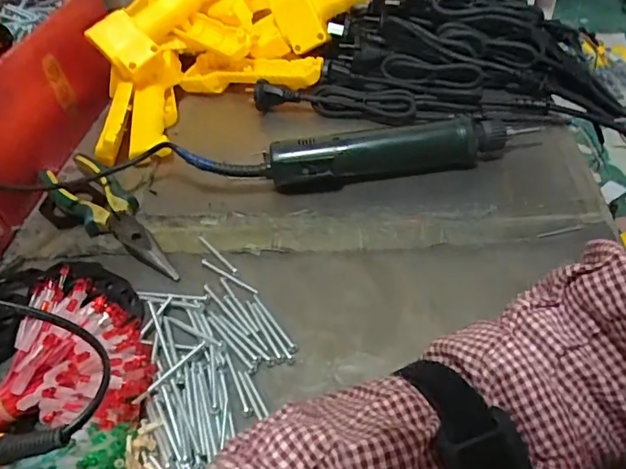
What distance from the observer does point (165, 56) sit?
54.8 cm

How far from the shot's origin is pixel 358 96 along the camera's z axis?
20.06 inches

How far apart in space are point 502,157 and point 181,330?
12.41 inches

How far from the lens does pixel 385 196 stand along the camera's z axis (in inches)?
16.73

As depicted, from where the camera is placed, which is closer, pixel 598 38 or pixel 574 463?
pixel 574 463

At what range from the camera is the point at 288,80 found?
532 millimetres

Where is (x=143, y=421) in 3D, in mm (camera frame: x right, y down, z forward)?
(-103, 114, 301)

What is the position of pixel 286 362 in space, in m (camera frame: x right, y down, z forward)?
(-0.017, 0.085, 0.322)

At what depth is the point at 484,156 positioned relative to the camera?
0.435m

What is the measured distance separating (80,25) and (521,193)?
49.7cm

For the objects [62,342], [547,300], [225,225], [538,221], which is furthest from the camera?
[225,225]

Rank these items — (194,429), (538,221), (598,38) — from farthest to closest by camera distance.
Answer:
1. (598,38)
2. (538,221)
3. (194,429)

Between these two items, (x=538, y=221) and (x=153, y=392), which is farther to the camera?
(x=538, y=221)

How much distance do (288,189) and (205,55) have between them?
0.253 meters

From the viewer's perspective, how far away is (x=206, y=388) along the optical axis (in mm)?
314

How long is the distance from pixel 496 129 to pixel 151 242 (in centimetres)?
31.6

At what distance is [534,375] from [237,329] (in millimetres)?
204

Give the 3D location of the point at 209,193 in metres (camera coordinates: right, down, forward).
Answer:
(-0.095, -0.038, 0.455)

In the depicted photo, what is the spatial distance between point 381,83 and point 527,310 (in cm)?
35.5

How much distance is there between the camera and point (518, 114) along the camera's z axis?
0.468 metres

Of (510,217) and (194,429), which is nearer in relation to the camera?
(194,429)

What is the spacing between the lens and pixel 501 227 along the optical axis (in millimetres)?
380

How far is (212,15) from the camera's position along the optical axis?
56.3cm
